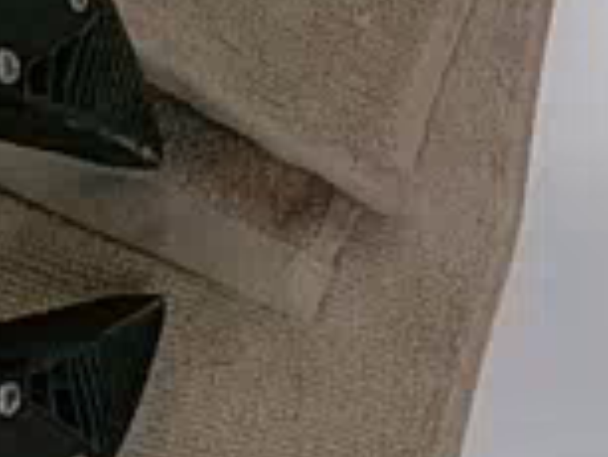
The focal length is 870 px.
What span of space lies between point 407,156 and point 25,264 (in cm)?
10.2

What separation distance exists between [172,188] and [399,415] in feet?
0.284

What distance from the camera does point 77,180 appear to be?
0.736 ft

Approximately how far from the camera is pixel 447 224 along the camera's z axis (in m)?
0.250

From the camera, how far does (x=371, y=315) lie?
24.2 centimetres

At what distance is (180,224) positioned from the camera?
9.04 inches

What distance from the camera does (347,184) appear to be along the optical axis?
9.12 inches

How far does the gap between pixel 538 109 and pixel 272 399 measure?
12.7 cm

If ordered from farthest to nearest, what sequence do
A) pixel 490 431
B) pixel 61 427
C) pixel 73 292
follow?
1. pixel 490 431
2. pixel 73 292
3. pixel 61 427

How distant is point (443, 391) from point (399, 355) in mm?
17

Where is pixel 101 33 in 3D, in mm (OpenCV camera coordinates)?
(-37, -37, 170)

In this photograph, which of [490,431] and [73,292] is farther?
[490,431]

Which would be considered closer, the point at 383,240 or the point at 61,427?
the point at 61,427

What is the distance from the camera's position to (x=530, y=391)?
0.262 metres

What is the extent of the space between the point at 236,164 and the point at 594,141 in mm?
126

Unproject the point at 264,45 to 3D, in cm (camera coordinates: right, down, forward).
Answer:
(-1.0, -4.8, 23.4)

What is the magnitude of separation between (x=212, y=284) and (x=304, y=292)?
0.024m

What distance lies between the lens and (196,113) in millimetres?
228

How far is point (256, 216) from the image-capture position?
234 mm

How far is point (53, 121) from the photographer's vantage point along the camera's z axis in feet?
0.545

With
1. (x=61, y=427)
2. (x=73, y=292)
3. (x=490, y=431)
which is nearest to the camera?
(x=61, y=427)

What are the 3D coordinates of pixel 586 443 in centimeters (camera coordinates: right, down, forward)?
(9.0, 6.9, 26.6)
